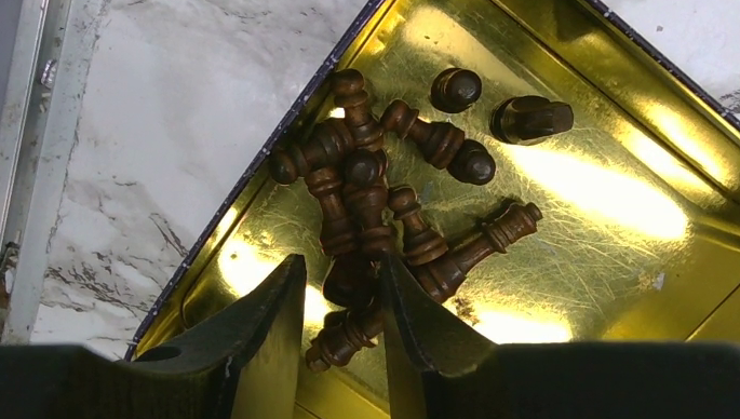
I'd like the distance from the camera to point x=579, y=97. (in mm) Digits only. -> 168
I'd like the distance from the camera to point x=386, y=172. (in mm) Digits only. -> 175
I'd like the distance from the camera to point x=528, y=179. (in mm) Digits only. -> 176
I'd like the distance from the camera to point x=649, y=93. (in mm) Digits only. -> 148
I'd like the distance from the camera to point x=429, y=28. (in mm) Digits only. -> 165
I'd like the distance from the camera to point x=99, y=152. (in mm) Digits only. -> 179
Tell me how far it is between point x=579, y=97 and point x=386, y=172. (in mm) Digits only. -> 75
